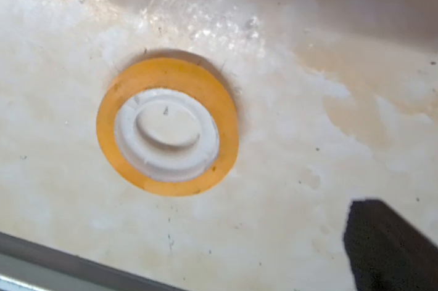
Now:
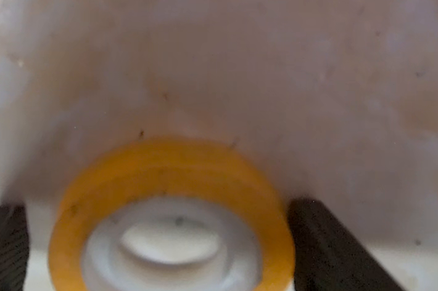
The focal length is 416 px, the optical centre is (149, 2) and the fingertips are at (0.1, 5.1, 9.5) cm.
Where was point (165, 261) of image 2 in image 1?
[160, 139]
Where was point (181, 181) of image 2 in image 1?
[176, 81]
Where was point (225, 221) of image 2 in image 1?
[199, 114]
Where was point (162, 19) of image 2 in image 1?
out of view
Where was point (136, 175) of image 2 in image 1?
[150, 74]
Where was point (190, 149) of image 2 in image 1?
[177, 63]
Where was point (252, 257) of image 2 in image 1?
[213, 141]
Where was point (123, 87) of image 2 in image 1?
[136, 20]
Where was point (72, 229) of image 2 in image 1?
[112, 101]
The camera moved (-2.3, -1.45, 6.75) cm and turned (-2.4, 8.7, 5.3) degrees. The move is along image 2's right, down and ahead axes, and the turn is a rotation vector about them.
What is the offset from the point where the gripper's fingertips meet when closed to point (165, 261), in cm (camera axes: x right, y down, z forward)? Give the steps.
In image 1: (160, 139)
Lens distortion: small
With the camera's turn undone = (160, 139) rotated by (2.4, -8.7, -5.3) degrees = (109, 122)
Parallax in y = 122 - 261 = -139 px
Pixels from centre = 122 - 2 = 120 px
Depth = (focal length * move down - pixels from centre * move ahead) / parallax = (416 * (-1.45) - 120 * 6.75) / (-139) = (-603.2 - 810) / (-139) = -1413.2 / (-139) = 10.2 cm
Right of the camera: about 0.4 cm
Down from the camera: about 6.0 cm
Offset = (right, down, depth) - fingertips = (0.4, 6.0, 10.2) - (0.1, 5.1, 9.5) = (0.3, 0.9, 0.7) cm
Would closing now pinch that exact spot? yes
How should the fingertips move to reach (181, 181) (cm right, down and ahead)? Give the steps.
In image 1: (176, 81)
Lens distortion: small
With the camera's turn undone = (176, 81) rotated by (2.4, -8.7, -5.3) degrees = (119, 63)
Parallax in y = 63 - 181 = -118 px
Pixels from centre = 63 - 2 = 61 px
Depth = (focal length * move down - pixels from centre * move ahead) / parallax = (416 * (-1.45) - 61 * 6.75) / (-118) = (-603.2 - 411.75) / (-118) = -1014.95 / (-118) = 8.6 cm
Right of the camera: about 0.7 cm
Down from the camera: about 3.5 cm
Offset = (right, down, depth) - fingertips = (0.7, 3.5, 8.6) - (0.1, 5.1, 9.5) = (0.6, -1.6, -0.9) cm
Would closing now pinch that exact spot? no
